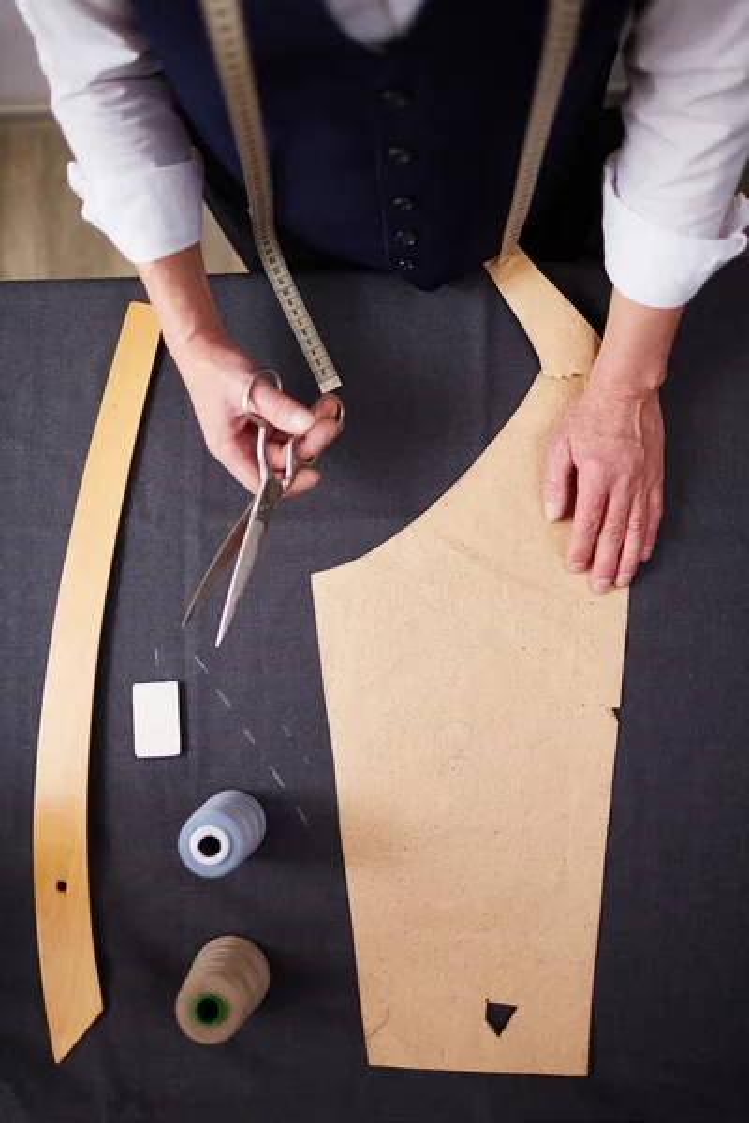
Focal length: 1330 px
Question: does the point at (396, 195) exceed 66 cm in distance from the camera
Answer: yes

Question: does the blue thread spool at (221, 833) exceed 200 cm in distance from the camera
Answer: no

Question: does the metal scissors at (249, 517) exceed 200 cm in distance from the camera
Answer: no

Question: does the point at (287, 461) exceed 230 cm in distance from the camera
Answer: no

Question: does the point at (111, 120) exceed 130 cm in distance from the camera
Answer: no

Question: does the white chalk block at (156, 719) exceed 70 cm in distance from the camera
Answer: yes

